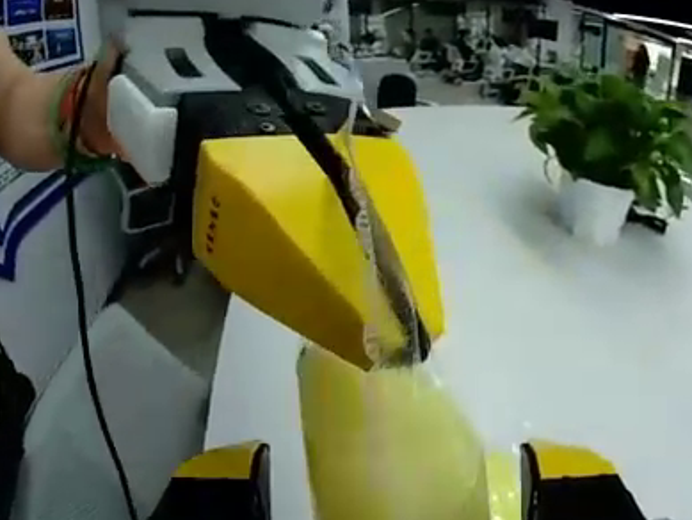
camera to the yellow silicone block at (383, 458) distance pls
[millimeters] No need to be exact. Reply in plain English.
Looks like 68 mm.
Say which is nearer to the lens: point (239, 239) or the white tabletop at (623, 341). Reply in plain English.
Point (239, 239) sits closer.
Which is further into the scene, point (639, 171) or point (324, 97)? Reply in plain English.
My answer is point (639, 171).
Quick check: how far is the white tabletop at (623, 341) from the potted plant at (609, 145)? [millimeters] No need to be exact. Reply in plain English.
Roughly 296 mm.
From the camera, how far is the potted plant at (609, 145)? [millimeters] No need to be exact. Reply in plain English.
It's about 450 mm away.
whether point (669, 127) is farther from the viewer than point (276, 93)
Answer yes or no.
Yes
